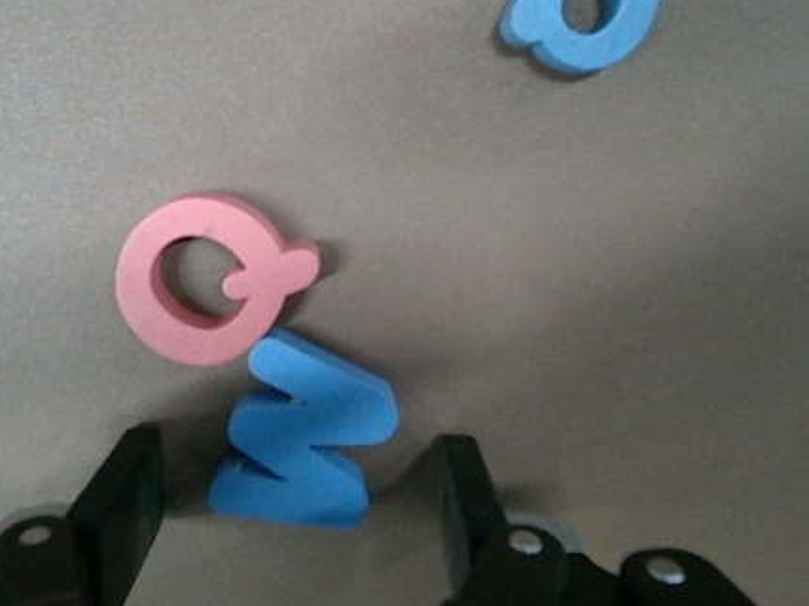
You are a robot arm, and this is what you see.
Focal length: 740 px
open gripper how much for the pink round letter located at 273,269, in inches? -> 1.2 inches
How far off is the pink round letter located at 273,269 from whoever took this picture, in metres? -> 0.138 metres
